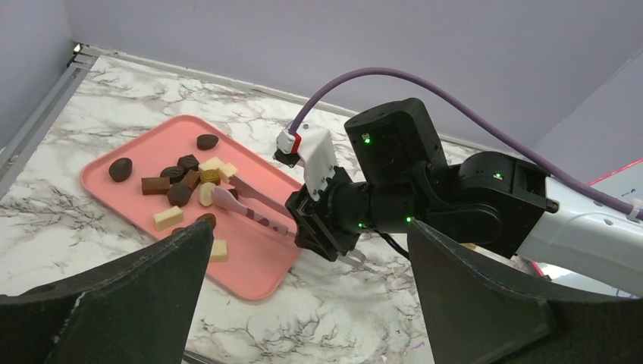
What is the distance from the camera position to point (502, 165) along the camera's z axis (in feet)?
0.90

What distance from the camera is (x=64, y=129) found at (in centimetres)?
47.8

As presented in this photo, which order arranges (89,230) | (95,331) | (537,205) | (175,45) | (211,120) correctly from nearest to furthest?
(95,331)
(537,205)
(89,230)
(211,120)
(175,45)

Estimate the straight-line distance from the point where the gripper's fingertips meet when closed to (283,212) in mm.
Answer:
366

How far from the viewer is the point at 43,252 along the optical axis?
36.7 cm

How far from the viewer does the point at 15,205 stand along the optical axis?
1.273ft

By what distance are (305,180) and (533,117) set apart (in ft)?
2.78

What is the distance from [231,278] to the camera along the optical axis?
425 mm

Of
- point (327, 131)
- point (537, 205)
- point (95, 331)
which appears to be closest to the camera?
point (95, 331)

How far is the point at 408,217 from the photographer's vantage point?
0.30 m

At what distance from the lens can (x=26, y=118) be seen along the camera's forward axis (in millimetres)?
504

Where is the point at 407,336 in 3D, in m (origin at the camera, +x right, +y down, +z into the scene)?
(0.119, 0.215, 0.467)

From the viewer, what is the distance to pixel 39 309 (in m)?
0.06

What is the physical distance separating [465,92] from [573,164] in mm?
380

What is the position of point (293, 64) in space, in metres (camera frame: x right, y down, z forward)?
(-0.069, -0.264, 0.710)

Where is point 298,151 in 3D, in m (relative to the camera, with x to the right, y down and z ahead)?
(-0.026, -0.034, 0.327)

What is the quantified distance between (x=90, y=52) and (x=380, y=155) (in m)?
0.64

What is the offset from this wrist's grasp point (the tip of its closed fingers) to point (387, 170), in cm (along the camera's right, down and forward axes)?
(6.3, -3.3, 14.3)

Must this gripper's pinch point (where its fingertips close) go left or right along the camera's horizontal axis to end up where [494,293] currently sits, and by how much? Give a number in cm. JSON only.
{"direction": "right", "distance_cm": 4.6}

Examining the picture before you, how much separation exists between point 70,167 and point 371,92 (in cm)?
60.6

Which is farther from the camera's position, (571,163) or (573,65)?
(571,163)

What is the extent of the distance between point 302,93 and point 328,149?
17.78 inches

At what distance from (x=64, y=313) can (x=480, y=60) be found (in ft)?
2.83

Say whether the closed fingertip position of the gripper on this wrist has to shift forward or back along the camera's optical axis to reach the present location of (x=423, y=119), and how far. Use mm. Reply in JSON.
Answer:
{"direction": "forward", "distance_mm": 130}

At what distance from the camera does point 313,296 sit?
0.45 metres

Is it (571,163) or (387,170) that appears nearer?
(387,170)

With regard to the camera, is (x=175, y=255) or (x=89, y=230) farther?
(x=89, y=230)
